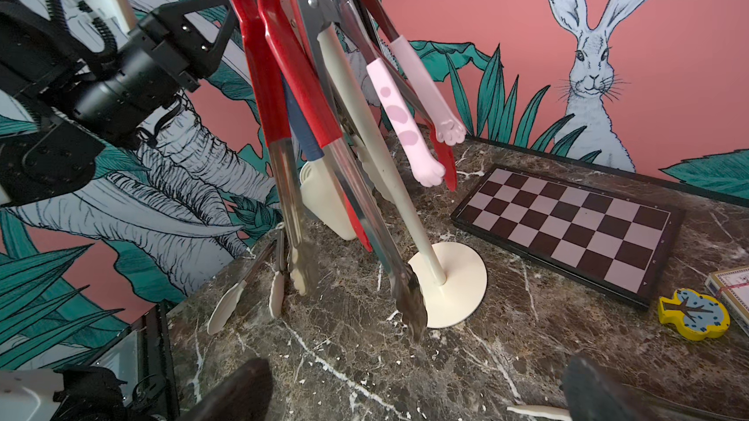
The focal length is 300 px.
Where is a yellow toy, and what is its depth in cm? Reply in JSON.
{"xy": [694, 314], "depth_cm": 31.3}
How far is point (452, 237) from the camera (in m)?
0.511
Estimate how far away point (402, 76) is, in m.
0.243
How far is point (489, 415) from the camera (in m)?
0.323
